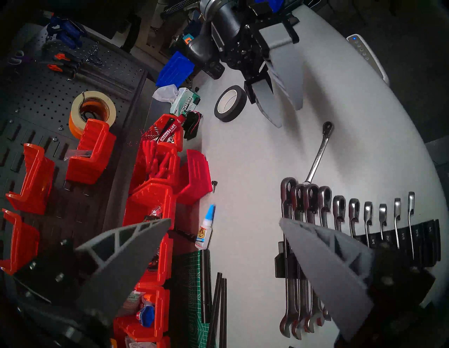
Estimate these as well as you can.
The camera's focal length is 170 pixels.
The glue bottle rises 2.1 centimeters from the tabletop.
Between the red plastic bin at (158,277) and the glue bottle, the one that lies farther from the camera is the glue bottle.
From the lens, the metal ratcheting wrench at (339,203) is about 21.9 centimeters away.
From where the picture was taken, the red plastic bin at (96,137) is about 37.1 centimeters away.
